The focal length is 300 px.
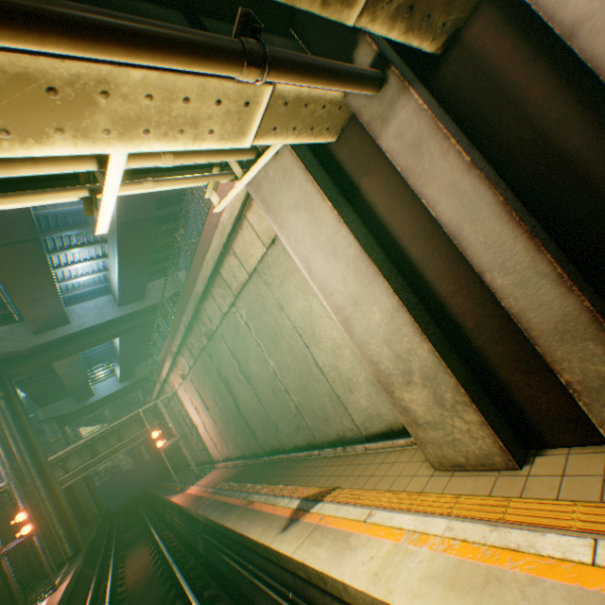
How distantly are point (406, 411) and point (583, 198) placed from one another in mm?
3199

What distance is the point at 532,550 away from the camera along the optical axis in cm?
258

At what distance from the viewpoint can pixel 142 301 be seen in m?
25.5

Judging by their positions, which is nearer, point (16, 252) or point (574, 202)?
point (574, 202)

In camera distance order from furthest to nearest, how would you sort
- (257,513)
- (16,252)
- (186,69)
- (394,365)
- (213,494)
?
1. (16,252)
2. (213,494)
3. (257,513)
4. (394,365)
5. (186,69)

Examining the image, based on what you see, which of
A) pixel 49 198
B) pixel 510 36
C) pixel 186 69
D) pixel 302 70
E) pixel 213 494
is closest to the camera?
pixel 186 69

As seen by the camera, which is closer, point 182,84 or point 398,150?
point 182,84

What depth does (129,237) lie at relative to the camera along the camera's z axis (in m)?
18.0

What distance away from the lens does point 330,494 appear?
223 inches

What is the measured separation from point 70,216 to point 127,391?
123 feet

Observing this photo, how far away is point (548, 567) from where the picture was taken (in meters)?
2.40

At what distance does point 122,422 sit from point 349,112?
27.4 m

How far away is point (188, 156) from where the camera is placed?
140 inches

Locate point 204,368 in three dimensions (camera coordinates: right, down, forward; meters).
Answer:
(-4.17, 2.80, 12.89)

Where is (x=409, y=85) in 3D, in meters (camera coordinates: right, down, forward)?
(1.04, -2.10, 2.93)

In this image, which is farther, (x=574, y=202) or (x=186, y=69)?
(x=574, y=202)

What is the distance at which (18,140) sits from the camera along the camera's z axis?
1.96m

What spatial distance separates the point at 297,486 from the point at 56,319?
22.2 meters

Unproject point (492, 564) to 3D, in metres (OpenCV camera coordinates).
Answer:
(1.69, 2.34, 2.69)

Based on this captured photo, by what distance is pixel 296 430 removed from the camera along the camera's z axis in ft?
29.3

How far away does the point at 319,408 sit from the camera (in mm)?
7586

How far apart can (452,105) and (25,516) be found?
65.0ft

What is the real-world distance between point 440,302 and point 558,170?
173cm
